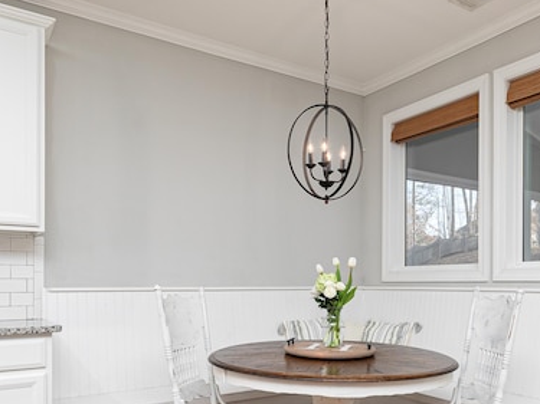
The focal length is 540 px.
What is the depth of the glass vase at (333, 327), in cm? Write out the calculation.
Edges: (332, 311), (332, 347)
Actual size: about 18.0 cm
Apparent size = 347 - 311 = 36 px
Depth = focal length * actual size / apparent size = 540 * 18.0 / 36 = 270.0 cm
